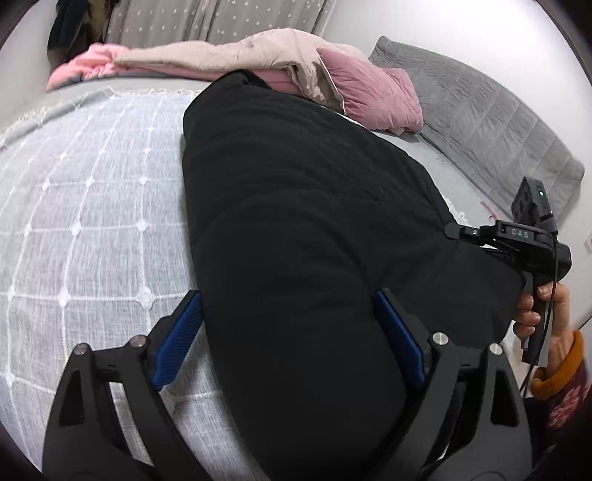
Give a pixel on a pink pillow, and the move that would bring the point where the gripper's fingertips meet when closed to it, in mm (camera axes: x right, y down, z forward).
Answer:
(374, 89), offset (321, -595, 567)

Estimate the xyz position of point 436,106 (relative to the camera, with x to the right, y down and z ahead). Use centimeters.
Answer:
(86.3, -76.5, 97.6)

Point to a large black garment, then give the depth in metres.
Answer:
(303,229), 0.111 metres

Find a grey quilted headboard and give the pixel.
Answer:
(481, 126)

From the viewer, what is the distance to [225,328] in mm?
91

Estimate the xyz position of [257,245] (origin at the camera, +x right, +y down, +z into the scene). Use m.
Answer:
(-0.015, 0.004, 0.103)

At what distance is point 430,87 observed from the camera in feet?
3.207

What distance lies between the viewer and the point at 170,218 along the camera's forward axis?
176 millimetres

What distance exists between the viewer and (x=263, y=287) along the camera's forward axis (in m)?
0.093

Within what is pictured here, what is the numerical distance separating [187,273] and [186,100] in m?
0.421

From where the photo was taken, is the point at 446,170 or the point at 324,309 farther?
the point at 446,170

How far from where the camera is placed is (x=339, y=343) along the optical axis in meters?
0.079

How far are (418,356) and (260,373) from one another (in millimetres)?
59

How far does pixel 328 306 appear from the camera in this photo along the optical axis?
3.55 inches

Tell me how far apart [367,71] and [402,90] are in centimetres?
24.4

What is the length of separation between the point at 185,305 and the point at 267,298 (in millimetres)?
41

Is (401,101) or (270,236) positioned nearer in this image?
(270,236)

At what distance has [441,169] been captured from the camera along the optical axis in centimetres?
81.4

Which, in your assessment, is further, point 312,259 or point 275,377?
point 312,259

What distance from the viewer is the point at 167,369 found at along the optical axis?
0.205 feet
